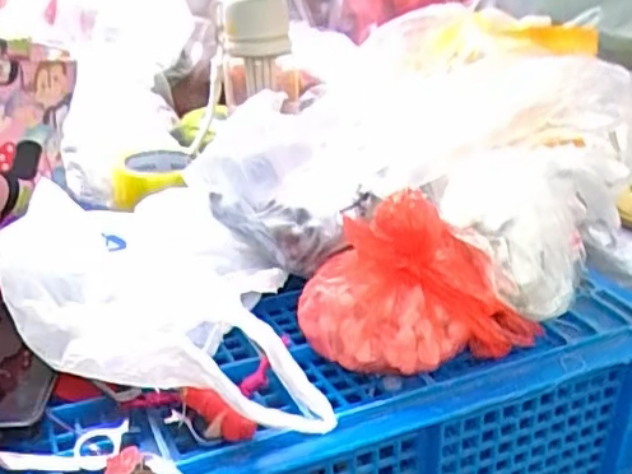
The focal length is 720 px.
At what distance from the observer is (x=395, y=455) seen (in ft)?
1.611

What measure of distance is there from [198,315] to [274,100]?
162 millimetres

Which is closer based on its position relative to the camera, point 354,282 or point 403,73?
point 354,282

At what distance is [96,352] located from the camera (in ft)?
1.546

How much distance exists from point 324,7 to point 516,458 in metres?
0.777

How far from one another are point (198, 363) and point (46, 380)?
0.921 feet

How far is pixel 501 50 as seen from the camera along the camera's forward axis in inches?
24.10

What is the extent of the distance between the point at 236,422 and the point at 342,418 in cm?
7.0

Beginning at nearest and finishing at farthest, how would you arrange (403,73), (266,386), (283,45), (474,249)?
(266,386)
(474,249)
(403,73)
(283,45)

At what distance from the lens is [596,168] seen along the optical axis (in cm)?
60.1

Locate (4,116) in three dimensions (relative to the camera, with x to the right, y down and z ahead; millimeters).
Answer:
(-265, -103, 609)

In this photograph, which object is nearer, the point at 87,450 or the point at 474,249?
the point at 87,450

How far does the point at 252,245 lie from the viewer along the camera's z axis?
0.602 meters

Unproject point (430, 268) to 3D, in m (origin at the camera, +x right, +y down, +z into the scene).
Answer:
(0.083, 0.023, 0.521)

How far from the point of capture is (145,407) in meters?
0.477

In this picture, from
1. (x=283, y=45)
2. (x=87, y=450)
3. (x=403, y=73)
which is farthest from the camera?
(x=283, y=45)

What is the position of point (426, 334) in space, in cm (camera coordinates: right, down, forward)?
(7.5, 6.7, 49.1)

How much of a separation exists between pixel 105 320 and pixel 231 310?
9.6 centimetres

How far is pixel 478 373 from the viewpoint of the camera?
1.672 feet

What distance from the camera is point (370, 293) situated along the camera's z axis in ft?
1.659

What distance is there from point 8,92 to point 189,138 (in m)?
0.274

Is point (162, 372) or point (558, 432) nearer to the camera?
point (162, 372)

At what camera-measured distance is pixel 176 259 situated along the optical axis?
553 mm
